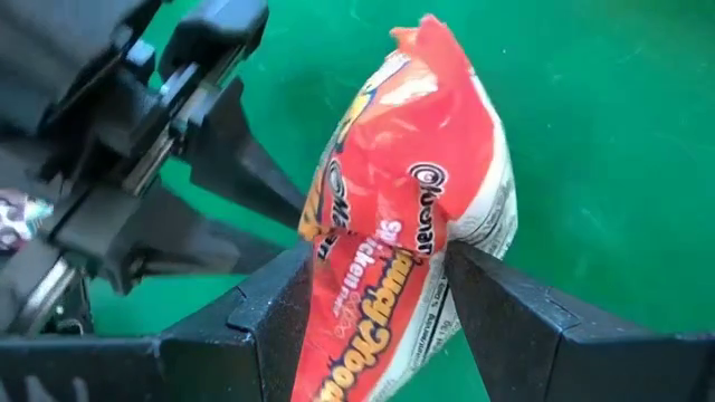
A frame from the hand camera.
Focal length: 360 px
Query: Which is nearer to us in this shot, pixel (x=292, y=236) or pixel (x=497, y=335)?
Result: pixel (x=497, y=335)
Query: Now determine: pixel (x=104, y=101) or pixel (x=445, y=268), which is farther from the camera?
Result: pixel (x=104, y=101)
Query: What depth would a depth sensor at the camera report for pixel (x=142, y=189) (m)?
Result: 0.142
Query: Work out which of pixel (x=528, y=109) and pixel (x=201, y=191) is closer to the camera.
Result: pixel (x=528, y=109)
